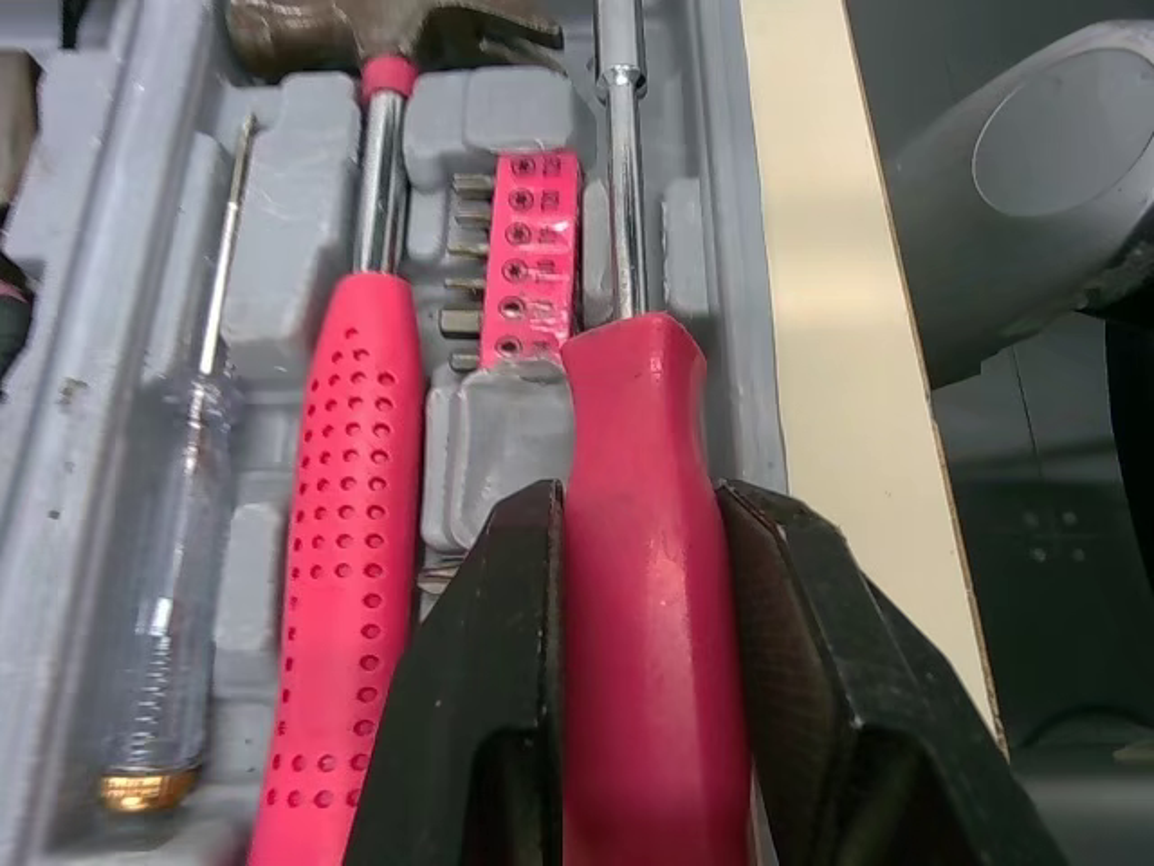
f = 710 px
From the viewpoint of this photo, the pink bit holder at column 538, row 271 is 130 mm away.
